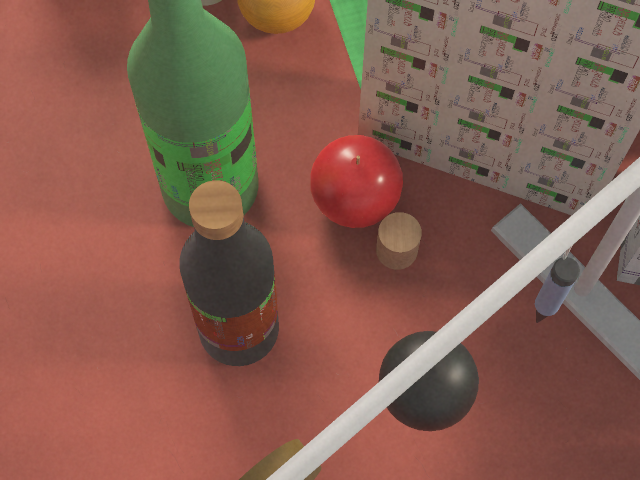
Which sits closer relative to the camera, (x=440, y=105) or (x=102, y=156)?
(x=440, y=105)

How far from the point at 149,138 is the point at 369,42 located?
0.162m

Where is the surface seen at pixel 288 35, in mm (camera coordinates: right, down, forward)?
(-26, -168, 998)

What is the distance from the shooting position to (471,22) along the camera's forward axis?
0.753 metres

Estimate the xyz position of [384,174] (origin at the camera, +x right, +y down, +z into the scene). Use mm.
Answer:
(47, -48, 887)

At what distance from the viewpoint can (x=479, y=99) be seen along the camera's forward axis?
2.732ft

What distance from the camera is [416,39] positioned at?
79.4 cm

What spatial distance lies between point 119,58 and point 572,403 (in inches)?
17.69

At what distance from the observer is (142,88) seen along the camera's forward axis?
75.9 cm

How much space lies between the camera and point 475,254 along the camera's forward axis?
3.044 feet

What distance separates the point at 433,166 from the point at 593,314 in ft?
0.551

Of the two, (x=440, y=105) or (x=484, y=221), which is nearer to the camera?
(x=440, y=105)

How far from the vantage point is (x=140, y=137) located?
96.3cm

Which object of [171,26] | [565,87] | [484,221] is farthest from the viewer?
[484,221]

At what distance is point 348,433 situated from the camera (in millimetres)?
612

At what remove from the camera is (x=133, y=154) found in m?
0.958

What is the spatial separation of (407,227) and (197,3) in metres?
0.269
